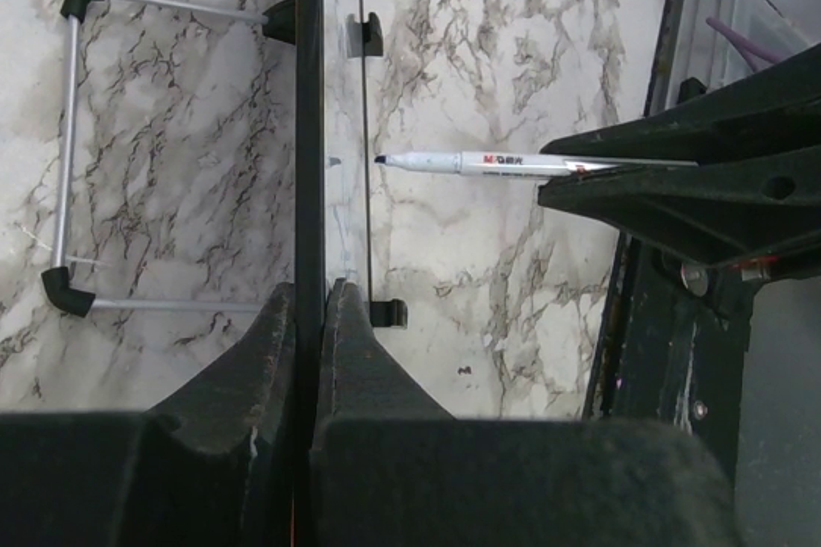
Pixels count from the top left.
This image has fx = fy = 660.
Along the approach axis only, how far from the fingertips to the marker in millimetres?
98
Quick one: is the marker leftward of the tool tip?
no
